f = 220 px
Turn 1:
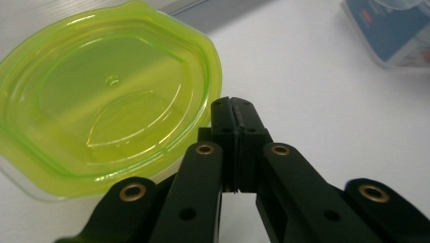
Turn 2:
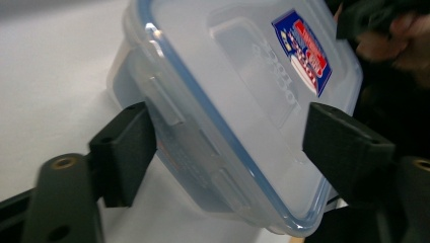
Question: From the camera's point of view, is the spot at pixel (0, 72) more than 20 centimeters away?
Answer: No

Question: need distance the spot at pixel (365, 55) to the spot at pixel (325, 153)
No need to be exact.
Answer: 23 centimeters

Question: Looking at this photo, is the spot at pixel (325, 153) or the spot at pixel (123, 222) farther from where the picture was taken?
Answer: The spot at pixel (123, 222)

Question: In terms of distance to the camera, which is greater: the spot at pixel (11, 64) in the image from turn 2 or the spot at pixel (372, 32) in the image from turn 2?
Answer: The spot at pixel (372, 32) in the image from turn 2

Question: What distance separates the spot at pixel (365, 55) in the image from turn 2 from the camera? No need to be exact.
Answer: 25 centimeters

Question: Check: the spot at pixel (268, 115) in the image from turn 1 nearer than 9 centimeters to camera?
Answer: No

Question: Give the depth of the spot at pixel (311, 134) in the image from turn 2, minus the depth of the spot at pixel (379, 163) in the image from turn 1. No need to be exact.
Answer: -6 centimeters

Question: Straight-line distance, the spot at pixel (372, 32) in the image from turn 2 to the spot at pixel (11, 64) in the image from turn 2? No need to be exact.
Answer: 31 centimeters

